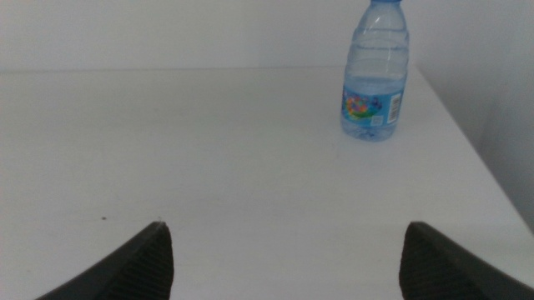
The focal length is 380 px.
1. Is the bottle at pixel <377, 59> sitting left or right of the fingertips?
right
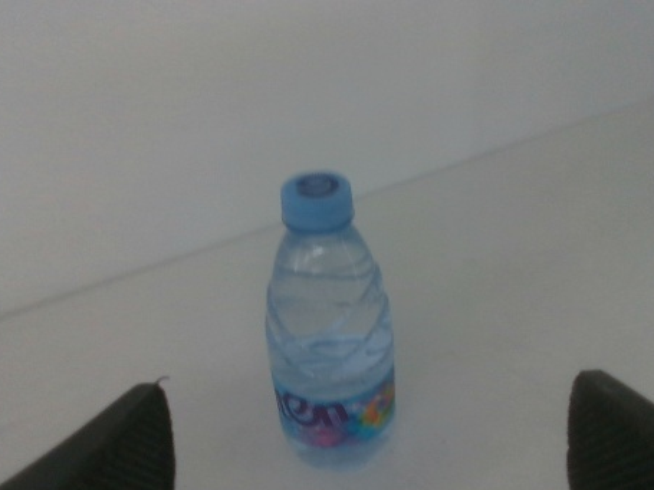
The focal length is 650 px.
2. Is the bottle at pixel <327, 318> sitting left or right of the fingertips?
left
